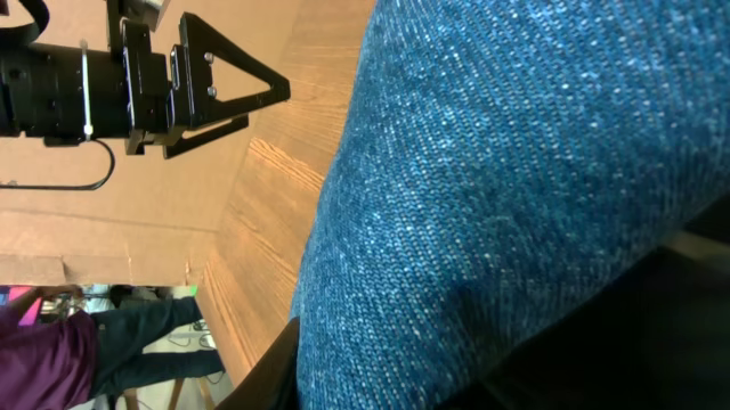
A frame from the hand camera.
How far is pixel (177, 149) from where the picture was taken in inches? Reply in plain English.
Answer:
The camera is separated from pixel (177, 149) by 12.2 inches.
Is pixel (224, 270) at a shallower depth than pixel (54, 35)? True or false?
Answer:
False.
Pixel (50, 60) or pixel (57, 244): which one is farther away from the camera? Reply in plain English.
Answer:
Checking pixel (50, 60) against pixel (57, 244), the farther from the camera turns out to be pixel (57, 244).
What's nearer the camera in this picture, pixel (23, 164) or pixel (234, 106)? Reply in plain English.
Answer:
Of pixel (23, 164) and pixel (234, 106), the camera is closer to pixel (234, 106).
